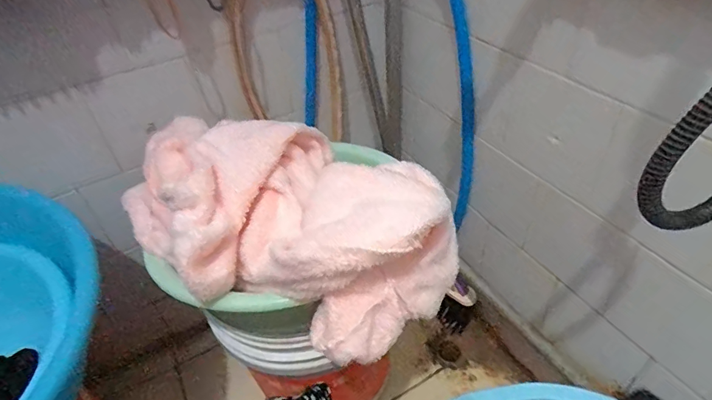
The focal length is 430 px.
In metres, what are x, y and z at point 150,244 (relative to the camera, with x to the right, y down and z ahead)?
(-0.240, 0.052, 0.503)

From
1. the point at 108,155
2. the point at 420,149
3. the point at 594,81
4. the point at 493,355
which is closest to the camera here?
the point at 594,81

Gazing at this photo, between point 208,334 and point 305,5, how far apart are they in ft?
2.298

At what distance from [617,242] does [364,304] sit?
34.2 cm

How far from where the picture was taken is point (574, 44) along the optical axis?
1.585ft

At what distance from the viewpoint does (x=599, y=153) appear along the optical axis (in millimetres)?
514

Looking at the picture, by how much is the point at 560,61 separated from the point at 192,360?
2.946ft

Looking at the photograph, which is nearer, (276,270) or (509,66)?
(276,270)

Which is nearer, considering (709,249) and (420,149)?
(709,249)

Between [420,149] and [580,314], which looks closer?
[580,314]

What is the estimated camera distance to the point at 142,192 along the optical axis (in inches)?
21.58

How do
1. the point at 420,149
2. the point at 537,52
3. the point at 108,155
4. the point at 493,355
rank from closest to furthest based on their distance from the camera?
the point at 537,52 → the point at 108,155 → the point at 420,149 → the point at 493,355

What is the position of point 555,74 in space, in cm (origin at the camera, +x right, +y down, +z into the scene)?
(24.5, -15.4, 52.8)

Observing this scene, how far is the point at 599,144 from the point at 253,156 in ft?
1.327

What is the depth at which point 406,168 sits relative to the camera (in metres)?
0.498

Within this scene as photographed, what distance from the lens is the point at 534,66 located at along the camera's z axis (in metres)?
0.545

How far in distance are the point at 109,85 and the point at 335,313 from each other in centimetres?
49.7

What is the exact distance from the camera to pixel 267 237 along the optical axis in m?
0.457

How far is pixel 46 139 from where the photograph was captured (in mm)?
603

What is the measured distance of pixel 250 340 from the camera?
56.0 centimetres

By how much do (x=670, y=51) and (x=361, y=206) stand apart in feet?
1.061

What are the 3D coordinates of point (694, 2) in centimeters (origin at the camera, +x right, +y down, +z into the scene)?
(29.0, -16.9, 36.9)

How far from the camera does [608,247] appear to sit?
549mm
